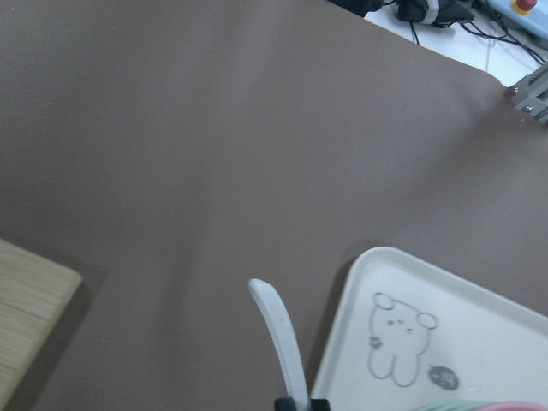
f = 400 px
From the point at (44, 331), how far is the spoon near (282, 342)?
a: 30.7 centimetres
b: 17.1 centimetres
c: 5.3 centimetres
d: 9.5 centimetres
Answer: b: 17.1 centimetres
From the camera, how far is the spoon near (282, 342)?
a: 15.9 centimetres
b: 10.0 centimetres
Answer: a: 15.9 centimetres
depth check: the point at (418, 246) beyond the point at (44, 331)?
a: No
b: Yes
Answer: b: Yes
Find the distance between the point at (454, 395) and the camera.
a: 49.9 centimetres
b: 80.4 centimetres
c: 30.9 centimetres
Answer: c: 30.9 centimetres
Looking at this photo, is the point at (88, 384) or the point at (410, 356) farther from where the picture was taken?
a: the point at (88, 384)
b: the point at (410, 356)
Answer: b: the point at (410, 356)
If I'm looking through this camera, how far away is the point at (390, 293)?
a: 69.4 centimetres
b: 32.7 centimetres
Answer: b: 32.7 centimetres
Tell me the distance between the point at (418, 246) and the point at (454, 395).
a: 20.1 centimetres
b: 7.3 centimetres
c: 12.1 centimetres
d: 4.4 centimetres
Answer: c: 12.1 centimetres
